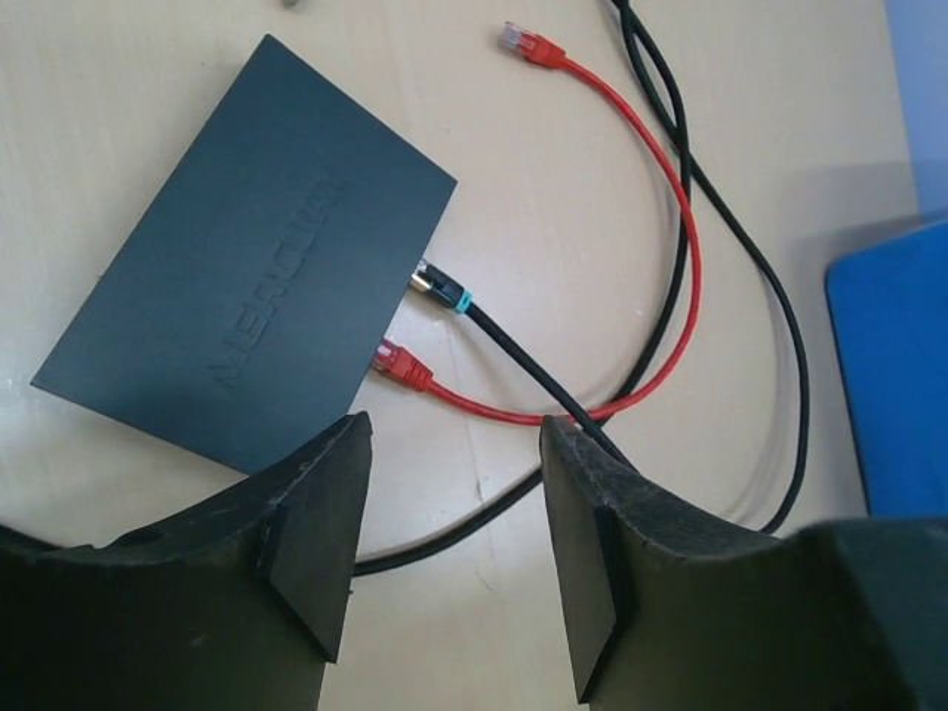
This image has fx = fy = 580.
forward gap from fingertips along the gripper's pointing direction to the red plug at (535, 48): 26.1 cm.
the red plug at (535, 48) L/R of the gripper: Right.
